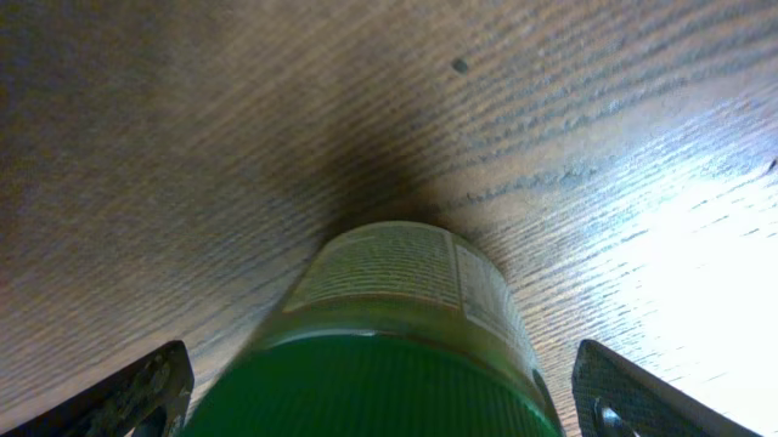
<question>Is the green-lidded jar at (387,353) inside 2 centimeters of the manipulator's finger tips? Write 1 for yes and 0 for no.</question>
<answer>0</answer>
